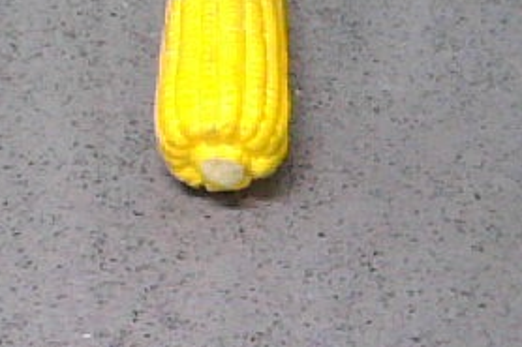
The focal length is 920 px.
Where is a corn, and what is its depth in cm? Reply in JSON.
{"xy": [224, 59], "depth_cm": 34.7}
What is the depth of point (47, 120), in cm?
38.5
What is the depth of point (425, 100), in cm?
40.1
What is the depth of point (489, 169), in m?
0.38
